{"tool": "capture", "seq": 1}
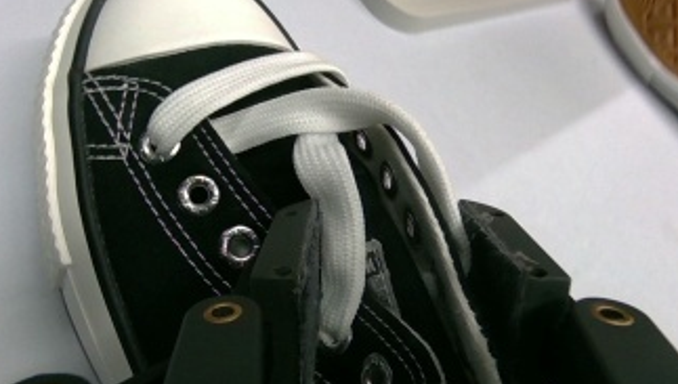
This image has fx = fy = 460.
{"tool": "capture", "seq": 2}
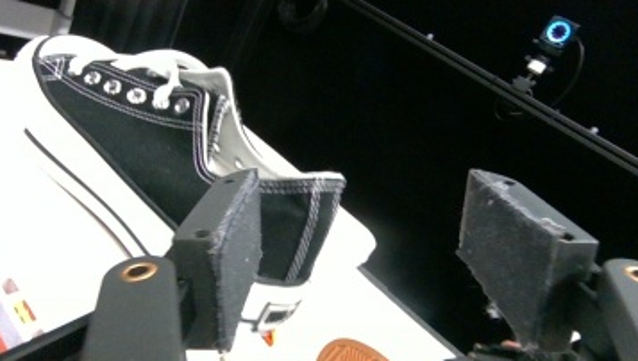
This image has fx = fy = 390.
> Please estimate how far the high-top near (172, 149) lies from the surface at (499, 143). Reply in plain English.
In the real scene, the high-top near (172, 149) and the surface at (499, 143) are separated by 121.9 cm, point to point.
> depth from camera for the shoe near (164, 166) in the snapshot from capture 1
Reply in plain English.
Looking through the camera, the shoe near (164, 166) in the snapshot from capture 1 is about 11.0 cm away.
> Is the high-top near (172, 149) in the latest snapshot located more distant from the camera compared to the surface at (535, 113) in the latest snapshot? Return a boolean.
False
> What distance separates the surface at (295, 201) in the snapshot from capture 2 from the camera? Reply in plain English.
The photo places the surface at (295, 201) in the snapshot from capture 2 at a depth of 15.9 cm.
